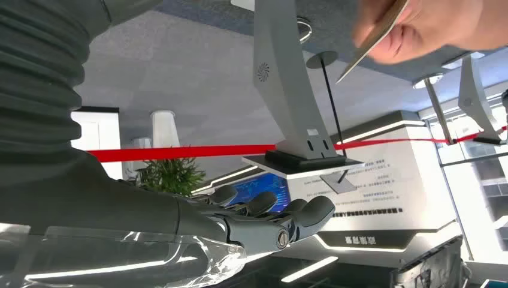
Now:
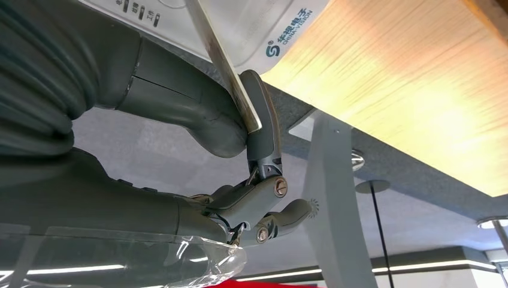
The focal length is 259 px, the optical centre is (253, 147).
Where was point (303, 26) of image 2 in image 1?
out of view
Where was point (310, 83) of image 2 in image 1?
out of view
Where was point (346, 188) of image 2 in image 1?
[292, 49]
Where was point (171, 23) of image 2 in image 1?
out of view
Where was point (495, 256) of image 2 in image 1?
[425, 113]
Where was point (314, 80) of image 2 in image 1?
out of view
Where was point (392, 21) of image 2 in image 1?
out of view
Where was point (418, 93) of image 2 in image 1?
out of view
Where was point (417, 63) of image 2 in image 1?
out of view
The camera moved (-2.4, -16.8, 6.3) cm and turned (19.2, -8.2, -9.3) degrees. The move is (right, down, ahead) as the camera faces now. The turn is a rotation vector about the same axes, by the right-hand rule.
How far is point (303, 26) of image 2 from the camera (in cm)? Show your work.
Match in image 1: out of view, so can't triangulate
Depth by eye ≈ 13.9 cm
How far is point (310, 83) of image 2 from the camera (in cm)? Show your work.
Match in image 1: out of view, so can't triangulate
Depth by eye ≈ 20.8 cm
